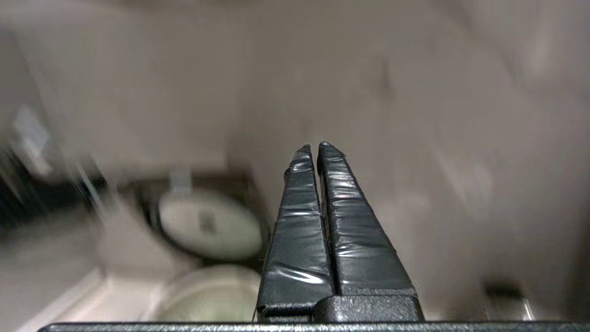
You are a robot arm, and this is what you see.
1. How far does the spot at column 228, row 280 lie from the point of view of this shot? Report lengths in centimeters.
Approx. 63.1 cm.
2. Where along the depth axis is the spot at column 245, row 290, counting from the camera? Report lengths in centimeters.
Approx. 61.4 cm.
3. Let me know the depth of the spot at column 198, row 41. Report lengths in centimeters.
Approx. 62.9 cm.
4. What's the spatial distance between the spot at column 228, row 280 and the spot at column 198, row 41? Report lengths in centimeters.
Approx. 51.5 cm.
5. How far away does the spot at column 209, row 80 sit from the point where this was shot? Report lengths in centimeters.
Approx. 65.2 cm.
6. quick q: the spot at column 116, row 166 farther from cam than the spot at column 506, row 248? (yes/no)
Yes.
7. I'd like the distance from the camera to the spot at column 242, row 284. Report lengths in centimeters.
Approx. 61.9 cm.
